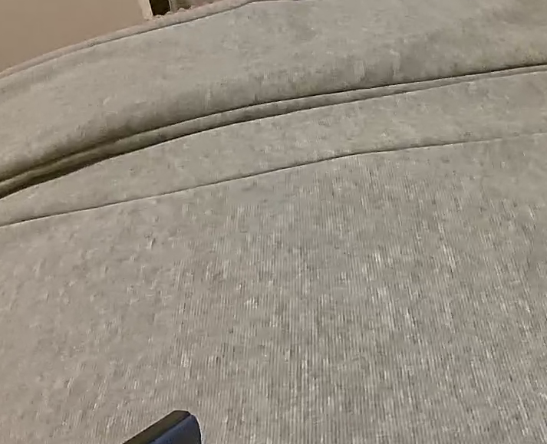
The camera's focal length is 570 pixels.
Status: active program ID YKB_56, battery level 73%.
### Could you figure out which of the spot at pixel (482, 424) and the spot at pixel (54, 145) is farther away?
The spot at pixel (54, 145).

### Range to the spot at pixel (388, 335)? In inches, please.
About 7.8 inches.

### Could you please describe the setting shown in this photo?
Indoors, close to a fabric-covered surface.

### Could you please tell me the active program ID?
The active program ID is YKB_56.

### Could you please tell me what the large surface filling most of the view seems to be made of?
It seems to be made of a soft, finely ribbed woven or knitted fabric.

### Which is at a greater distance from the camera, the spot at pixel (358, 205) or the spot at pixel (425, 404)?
The spot at pixel (358, 205).

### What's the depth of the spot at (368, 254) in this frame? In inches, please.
About 9.1 inches.

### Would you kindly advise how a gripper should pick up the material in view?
Pinch a fold gently and lift slowly.

